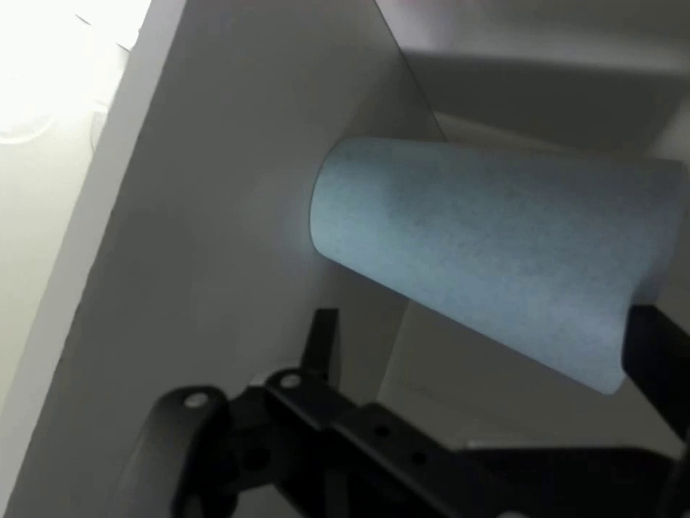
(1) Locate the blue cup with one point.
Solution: 496,252
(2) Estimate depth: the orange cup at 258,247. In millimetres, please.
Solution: I don't see the orange cup anywhere in the frame.
